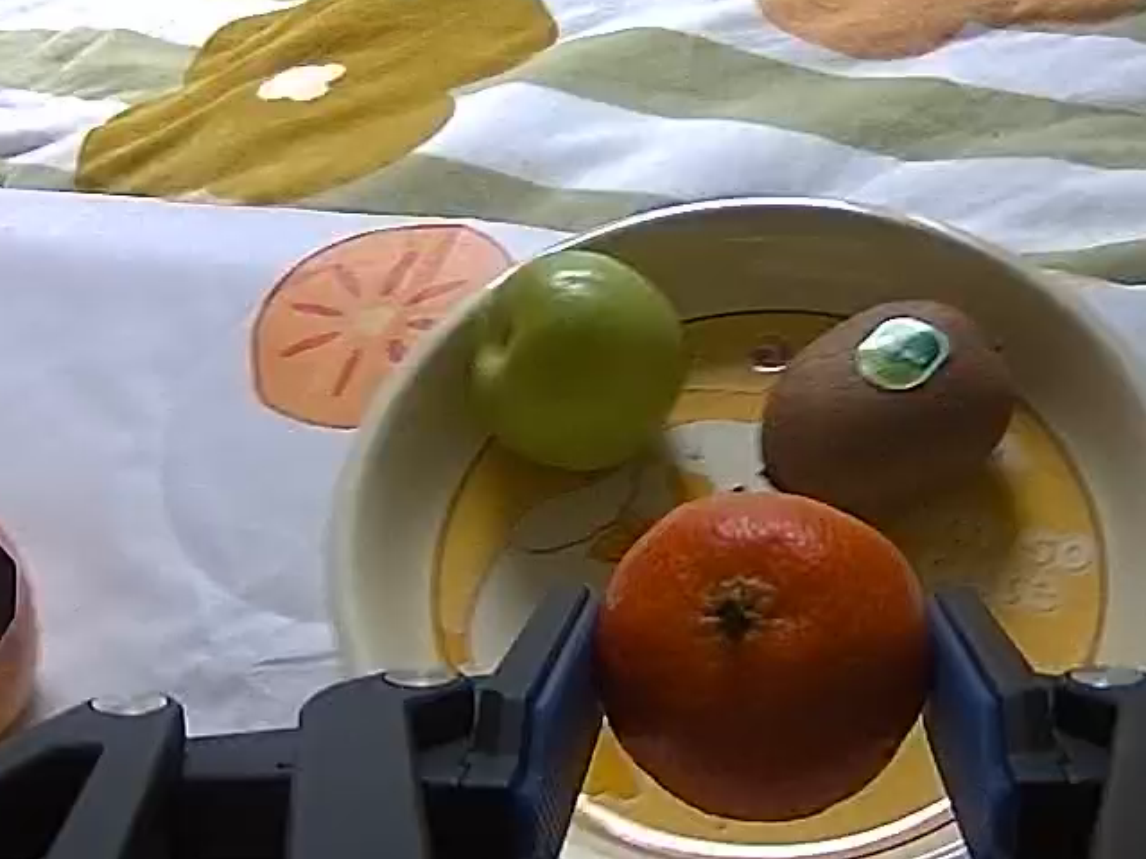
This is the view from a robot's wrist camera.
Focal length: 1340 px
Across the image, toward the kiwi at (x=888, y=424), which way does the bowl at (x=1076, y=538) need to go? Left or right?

left

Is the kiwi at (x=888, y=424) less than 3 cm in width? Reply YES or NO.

NO

